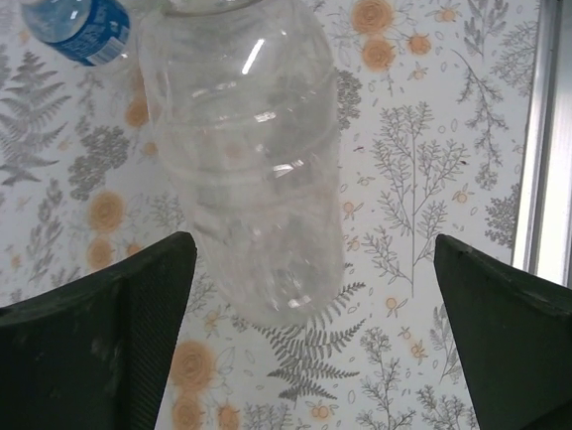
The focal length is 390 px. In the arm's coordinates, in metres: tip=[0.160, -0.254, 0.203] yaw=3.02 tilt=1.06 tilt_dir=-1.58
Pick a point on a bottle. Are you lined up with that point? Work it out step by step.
Bottle: pixel (69, 13)
Where the gripper would land if lowered straight down: (359, 254)
Offset right in the image ≈ -0.199 m
Offset up in the image ≈ 0.173 m
Image right, in the arm's axes = (cos(yaw), sin(yaw)) = (cos(3.02), sin(3.02)) = (-0.993, 0.121)
Image up, in the arm's axes = (-sin(yaw), cos(yaw)) = (-0.121, -0.993)
Move = offset right * image right + offset up * image up = -0.199 * (-0.993, 0.121) + 0.173 * (-0.121, -0.993) = (0.177, -0.196) m
Goal = tip + move = (0.160, -0.254) + (0.177, -0.196) = (0.337, -0.450) m
Length of the move = sqrt(0.177^2 + (-0.196)^2) = 0.264 m
Lined up (within 0.02 m)? 0.264 >= 0.02, so no
